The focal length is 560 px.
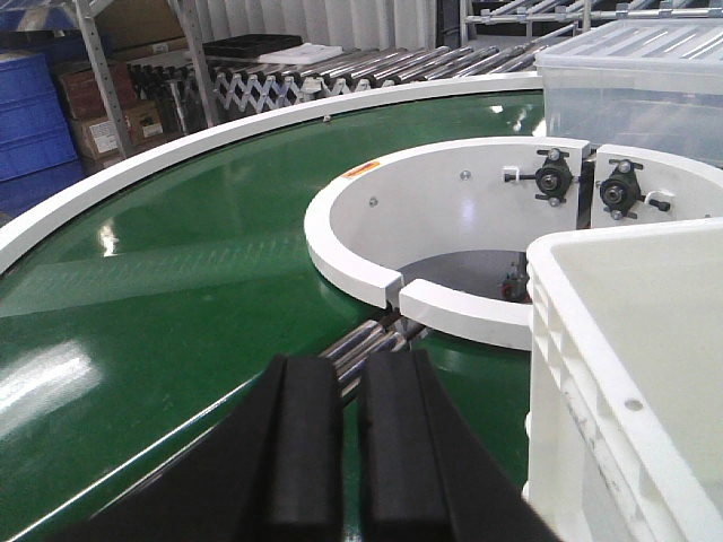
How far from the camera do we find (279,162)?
1.252 metres

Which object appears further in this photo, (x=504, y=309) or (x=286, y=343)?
(x=286, y=343)

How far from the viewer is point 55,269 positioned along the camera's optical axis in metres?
0.905

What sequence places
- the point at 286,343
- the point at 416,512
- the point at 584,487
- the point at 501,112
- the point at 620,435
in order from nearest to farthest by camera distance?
1. the point at 416,512
2. the point at 620,435
3. the point at 584,487
4. the point at 286,343
5. the point at 501,112

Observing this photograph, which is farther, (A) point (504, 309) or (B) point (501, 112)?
(B) point (501, 112)

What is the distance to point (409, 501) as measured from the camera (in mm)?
80

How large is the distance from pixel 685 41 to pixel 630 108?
20.4cm

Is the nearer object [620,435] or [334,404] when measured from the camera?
[334,404]

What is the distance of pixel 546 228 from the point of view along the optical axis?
43.27 inches

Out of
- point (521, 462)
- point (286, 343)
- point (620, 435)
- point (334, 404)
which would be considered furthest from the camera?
point (286, 343)

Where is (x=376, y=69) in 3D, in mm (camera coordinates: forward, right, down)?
(2281, 98, -729)

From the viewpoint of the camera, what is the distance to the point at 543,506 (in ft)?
1.360

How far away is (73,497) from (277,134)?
1085mm

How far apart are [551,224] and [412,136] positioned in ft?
1.299

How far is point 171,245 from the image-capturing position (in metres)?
0.934

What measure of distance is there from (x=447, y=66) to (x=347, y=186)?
4.505ft

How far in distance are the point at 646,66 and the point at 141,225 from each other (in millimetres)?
927

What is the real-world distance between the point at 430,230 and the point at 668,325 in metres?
0.780

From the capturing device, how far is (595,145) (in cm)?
101.5

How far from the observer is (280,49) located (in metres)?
2.899

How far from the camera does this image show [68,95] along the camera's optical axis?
2747mm

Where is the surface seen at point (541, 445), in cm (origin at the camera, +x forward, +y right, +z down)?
(38.8, 13.1, 13.8)

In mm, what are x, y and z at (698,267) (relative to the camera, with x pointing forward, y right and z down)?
(344, 211, 12)
